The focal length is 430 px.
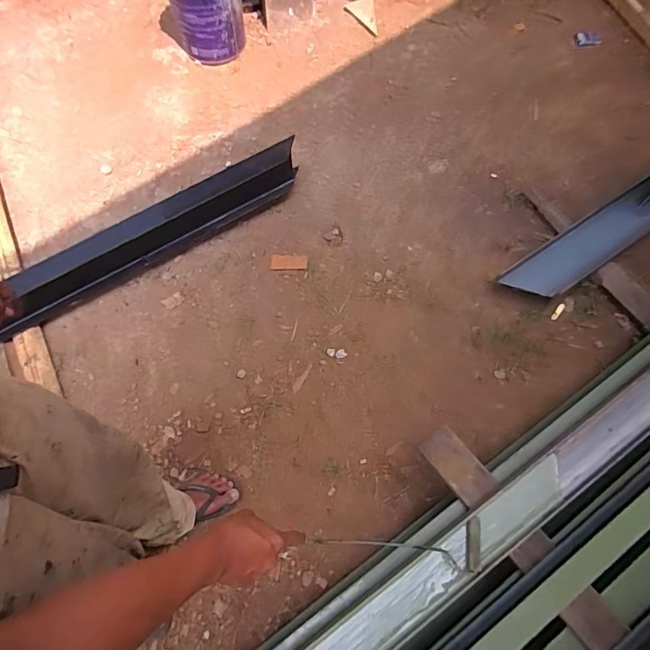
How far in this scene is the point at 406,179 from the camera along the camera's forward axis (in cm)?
159.9

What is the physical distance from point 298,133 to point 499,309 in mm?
1007

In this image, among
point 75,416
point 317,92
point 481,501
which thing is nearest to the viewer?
point 75,416

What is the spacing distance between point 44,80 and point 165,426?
1.611 meters

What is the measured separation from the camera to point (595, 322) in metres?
1.370

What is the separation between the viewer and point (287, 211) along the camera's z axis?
1540 mm

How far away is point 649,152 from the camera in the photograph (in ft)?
5.304

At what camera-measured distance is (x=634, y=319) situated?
4.483 feet

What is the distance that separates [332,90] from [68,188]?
43.17 inches

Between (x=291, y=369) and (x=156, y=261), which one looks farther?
(x=156, y=261)

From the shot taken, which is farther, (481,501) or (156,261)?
(156,261)

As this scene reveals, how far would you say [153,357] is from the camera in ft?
4.421

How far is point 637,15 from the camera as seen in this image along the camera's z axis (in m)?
1.924

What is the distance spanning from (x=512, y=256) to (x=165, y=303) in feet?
3.803

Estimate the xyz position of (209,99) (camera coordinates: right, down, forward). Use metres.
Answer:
(-0.464, -0.907, 1.742)

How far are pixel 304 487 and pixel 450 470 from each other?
0.410m

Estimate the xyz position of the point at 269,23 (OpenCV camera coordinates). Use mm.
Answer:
(-239, -1302, 1868)

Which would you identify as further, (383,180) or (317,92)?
(317,92)

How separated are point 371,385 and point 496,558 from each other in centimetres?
53.8

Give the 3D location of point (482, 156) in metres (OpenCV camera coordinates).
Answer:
(0.603, -0.643, 1.654)

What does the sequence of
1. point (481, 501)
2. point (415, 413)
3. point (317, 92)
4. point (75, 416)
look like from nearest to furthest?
1. point (75, 416)
2. point (481, 501)
3. point (415, 413)
4. point (317, 92)

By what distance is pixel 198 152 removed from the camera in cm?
163.8

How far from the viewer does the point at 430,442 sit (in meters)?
1.013
